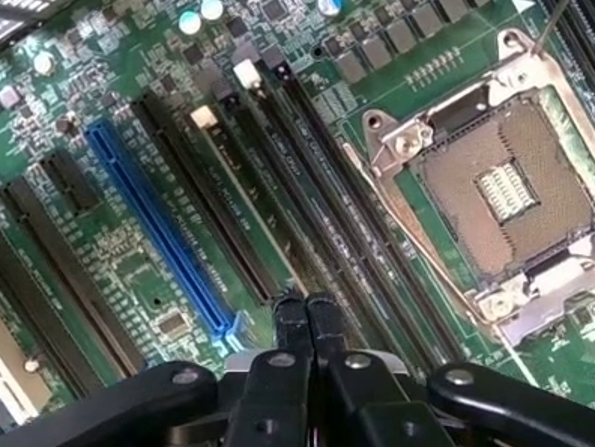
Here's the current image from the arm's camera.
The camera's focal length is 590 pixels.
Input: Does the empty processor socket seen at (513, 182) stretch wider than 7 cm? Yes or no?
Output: no
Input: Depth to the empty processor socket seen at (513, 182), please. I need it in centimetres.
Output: 21.7 cm
